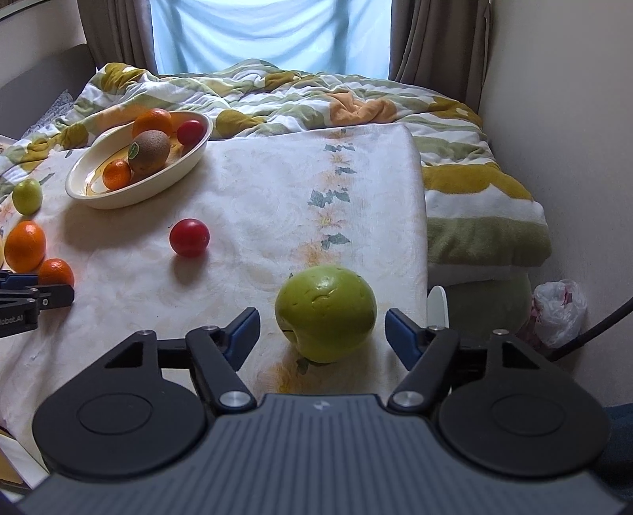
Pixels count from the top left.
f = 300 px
The width of the green apple is 4.5 cm.
The camera sees the green apple at a depth of 12.2 cm.
